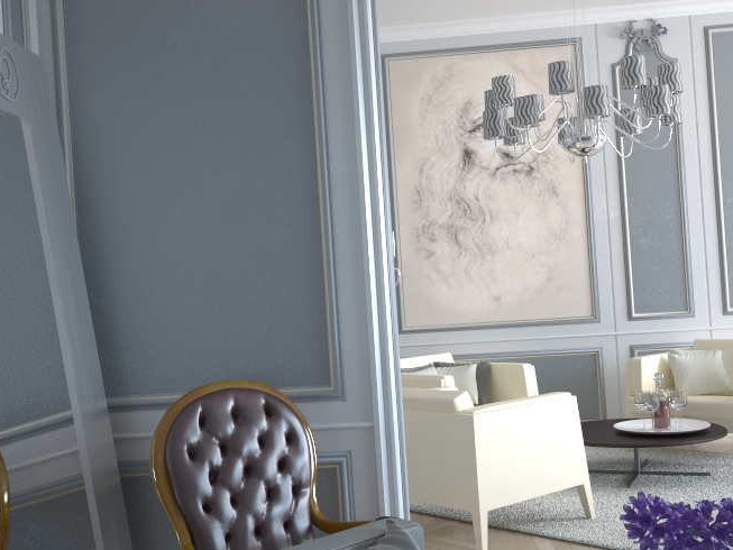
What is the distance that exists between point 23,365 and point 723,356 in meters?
4.63

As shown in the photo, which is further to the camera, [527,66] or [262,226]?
[527,66]

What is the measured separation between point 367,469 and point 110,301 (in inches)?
36.2

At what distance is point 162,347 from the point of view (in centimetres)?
296

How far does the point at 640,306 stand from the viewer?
255 inches

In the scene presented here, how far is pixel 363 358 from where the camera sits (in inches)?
115

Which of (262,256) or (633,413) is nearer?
(262,256)

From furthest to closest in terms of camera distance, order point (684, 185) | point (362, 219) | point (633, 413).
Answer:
point (684, 185), point (633, 413), point (362, 219)

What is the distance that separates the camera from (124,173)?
9.74 feet

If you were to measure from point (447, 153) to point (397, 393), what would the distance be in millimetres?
3753

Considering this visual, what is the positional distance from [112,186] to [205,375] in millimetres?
635

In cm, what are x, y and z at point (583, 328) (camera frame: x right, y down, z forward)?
(139, 34, 650)

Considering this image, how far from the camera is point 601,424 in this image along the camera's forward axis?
546 cm

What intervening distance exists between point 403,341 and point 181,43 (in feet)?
12.6

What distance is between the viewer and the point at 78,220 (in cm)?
297

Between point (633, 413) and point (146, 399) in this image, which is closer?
point (146, 399)

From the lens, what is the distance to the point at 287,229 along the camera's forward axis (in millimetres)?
2941

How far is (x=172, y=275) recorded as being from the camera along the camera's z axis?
2.96m

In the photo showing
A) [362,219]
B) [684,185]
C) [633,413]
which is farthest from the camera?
[684,185]

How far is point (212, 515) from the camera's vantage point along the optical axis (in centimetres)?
257

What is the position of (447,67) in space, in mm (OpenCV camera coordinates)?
(526, -1356, 6560)

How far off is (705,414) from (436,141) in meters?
2.38

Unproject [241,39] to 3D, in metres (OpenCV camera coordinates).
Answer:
(-0.37, -0.70, 2.95)
